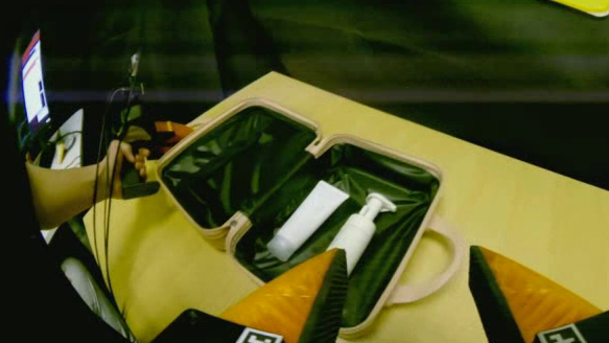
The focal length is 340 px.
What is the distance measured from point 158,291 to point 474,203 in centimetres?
53.7

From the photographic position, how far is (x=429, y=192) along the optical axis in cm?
50.0

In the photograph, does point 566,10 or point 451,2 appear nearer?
point 566,10

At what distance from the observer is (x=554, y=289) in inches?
3.46

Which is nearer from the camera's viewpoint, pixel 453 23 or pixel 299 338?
pixel 299 338

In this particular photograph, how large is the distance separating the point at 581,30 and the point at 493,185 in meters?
0.364

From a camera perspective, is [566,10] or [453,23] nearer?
[566,10]

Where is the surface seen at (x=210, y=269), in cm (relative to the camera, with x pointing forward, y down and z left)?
(48.5, 16.4, 14.8)

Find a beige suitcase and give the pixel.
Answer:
(406, 265)

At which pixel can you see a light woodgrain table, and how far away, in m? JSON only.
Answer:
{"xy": [542, 207], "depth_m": 0.493}

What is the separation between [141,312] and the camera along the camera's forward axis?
43.0 cm

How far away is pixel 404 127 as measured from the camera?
2.242 ft

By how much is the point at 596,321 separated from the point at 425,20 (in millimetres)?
646

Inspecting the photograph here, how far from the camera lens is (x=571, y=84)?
1.550 ft

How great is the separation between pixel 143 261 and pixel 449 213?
504 mm

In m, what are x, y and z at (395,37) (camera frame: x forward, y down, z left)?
(0.616, -0.303, -0.170)

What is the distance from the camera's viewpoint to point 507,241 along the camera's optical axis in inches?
18.00

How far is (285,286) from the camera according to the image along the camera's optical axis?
0.123 metres

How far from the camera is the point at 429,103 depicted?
26.94 inches
